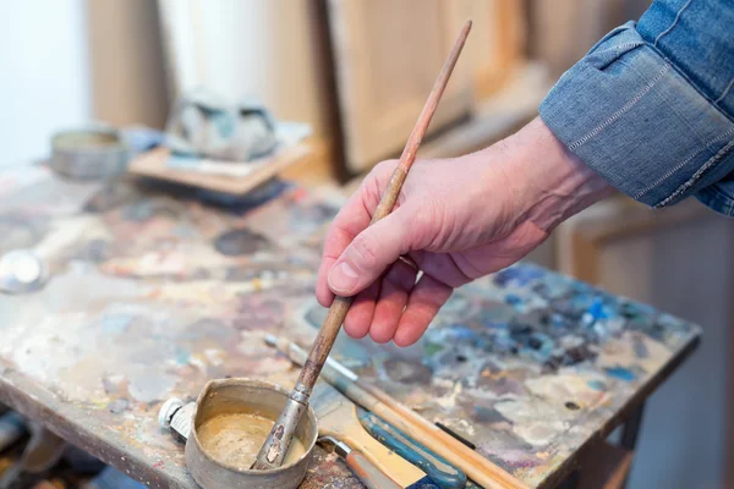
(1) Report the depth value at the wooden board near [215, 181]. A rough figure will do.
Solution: around 1.16 metres
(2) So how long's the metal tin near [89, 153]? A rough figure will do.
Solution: around 0.07 metres
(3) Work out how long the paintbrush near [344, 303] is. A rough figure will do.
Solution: around 0.34 metres
